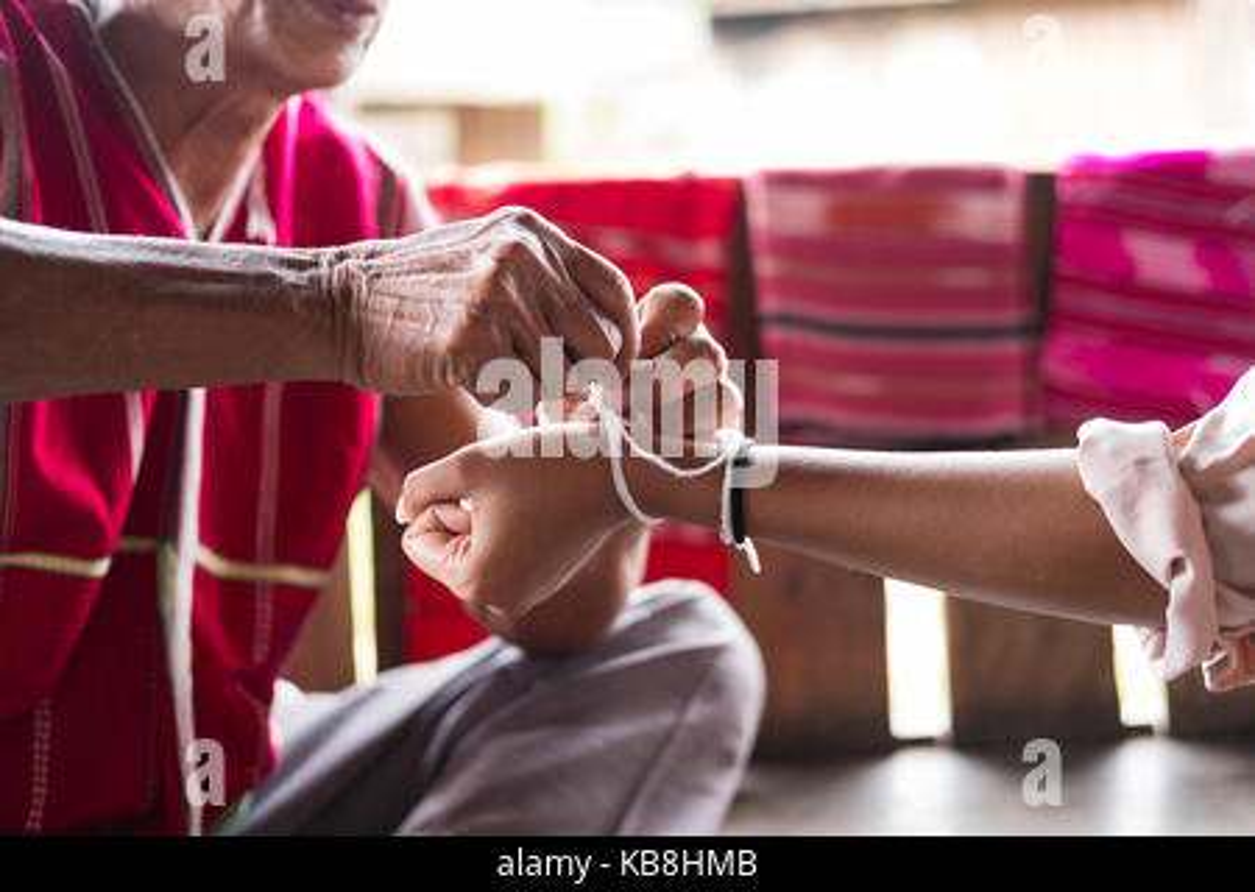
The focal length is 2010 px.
Camera distance of the gray trousers at <534, 737>?
About 37.8 inches

Of the point at <1172, 714> and the point at <679, 344>, which one is farther from the camera?
The point at <1172, 714>

The point at <1052, 561> or the point at <444, 726>, which one's closer?
The point at <1052, 561>

Estimate, in the real 3D scene, the distance from the point at <1052, 561> to the gray trousers at <534, 737>.
About 13.9 inches

